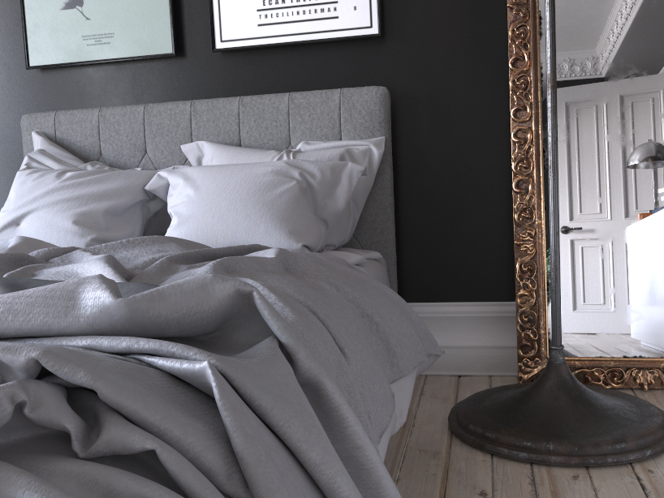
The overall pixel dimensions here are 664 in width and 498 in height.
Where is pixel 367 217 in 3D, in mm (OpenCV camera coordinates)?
(153, -136, 3126)

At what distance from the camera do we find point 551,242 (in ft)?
8.17

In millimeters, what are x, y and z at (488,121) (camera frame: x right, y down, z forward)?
(681, -557, 3141)

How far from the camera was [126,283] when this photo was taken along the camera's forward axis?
135 cm

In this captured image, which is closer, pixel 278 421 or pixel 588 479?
pixel 278 421

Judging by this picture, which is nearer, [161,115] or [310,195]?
[310,195]

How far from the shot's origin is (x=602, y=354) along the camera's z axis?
9.68 ft

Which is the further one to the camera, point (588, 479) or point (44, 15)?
point (44, 15)

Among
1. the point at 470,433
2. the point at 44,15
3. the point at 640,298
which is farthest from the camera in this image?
the point at 44,15

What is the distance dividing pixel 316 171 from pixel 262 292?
1163 mm

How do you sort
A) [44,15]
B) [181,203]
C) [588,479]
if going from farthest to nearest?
[44,15] > [181,203] > [588,479]

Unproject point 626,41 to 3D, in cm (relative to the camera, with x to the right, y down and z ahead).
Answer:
(119, -84, 291)

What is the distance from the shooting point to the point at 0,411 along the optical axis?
0.79 m

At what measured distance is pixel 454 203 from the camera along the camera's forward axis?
321 centimetres

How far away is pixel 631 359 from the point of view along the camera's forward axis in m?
2.91

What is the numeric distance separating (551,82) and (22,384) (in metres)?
2.07

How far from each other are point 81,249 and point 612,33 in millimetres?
2213

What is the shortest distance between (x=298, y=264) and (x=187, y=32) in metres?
1.74

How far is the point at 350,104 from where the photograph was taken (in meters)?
3.10

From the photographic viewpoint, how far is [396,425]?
76.1 inches

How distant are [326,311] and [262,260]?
28cm

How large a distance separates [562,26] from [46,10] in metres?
2.39

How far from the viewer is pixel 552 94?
2.43 meters
